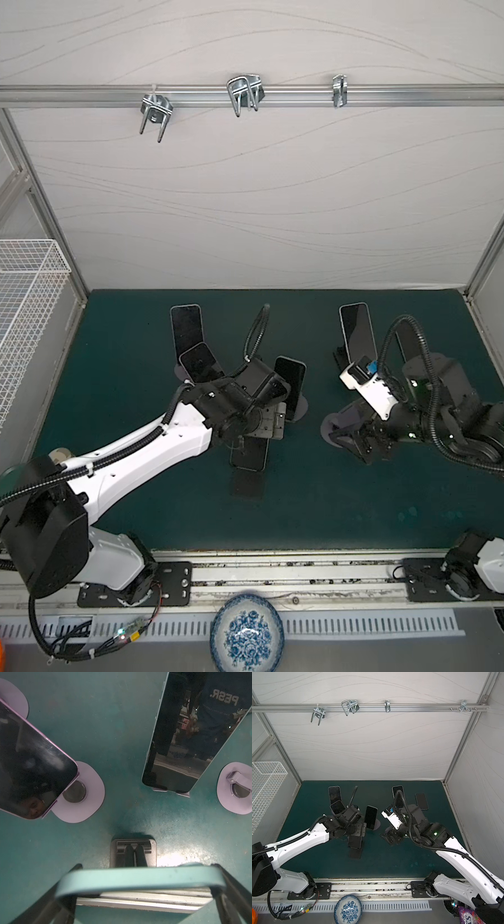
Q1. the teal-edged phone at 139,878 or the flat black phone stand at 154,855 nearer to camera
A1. teal-edged phone

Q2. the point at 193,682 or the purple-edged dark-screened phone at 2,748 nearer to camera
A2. point at 193,682

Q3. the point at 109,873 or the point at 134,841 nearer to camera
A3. point at 109,873

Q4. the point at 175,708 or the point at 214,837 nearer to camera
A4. point at 175,708

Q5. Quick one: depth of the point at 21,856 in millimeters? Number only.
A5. 230

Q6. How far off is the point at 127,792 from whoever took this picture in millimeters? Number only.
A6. 227

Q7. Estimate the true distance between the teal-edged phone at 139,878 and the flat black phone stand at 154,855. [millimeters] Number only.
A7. 175

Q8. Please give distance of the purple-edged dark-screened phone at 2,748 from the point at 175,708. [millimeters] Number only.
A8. 142

